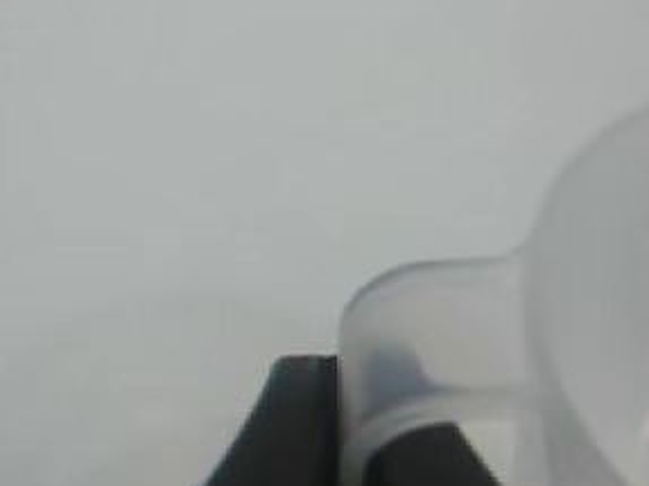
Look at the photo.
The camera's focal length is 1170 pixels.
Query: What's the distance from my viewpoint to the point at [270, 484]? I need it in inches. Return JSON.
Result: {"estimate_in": 3.6}
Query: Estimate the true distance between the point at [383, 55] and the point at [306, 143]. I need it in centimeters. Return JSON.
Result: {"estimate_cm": 3.8}
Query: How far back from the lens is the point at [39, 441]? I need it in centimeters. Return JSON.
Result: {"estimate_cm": 25.4}
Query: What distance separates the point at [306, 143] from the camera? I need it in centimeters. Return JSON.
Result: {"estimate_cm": 30.0}
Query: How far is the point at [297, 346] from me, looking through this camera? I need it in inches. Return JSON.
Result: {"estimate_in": 10.3}
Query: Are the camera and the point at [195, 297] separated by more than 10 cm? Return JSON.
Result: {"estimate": true}
